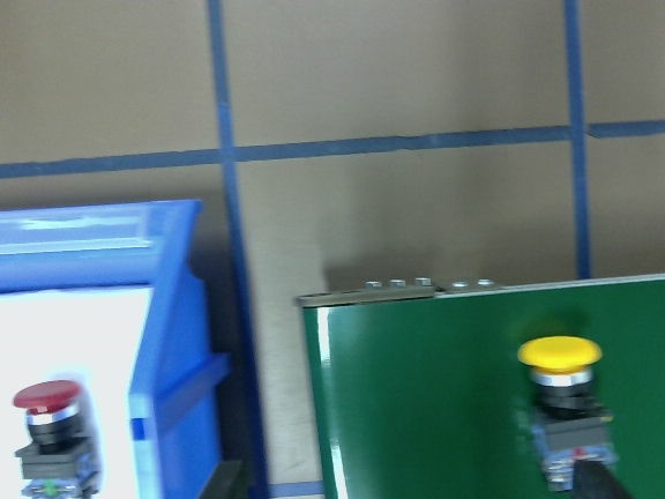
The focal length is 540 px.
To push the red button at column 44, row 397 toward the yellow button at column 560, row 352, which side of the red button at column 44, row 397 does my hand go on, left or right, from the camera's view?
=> Left
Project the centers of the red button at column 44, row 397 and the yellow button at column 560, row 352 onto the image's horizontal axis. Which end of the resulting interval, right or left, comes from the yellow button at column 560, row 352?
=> Right
